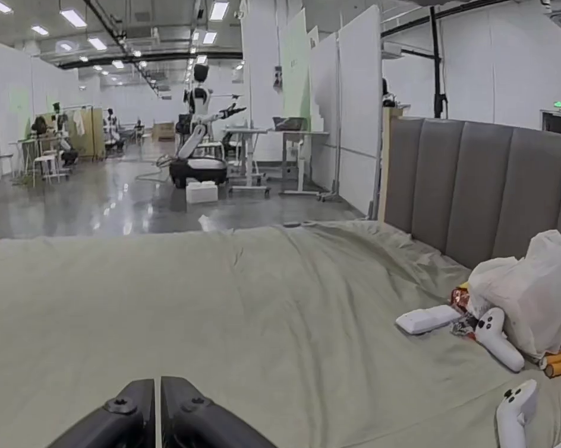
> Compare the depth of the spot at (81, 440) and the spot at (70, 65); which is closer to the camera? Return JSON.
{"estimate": "spot at (81, 440)"}
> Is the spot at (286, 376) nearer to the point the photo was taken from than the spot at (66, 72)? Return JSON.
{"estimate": true}
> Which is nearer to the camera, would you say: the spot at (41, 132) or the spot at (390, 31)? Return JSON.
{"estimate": "spot at (41, 132)"}
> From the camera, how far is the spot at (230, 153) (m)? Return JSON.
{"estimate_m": 4.98}
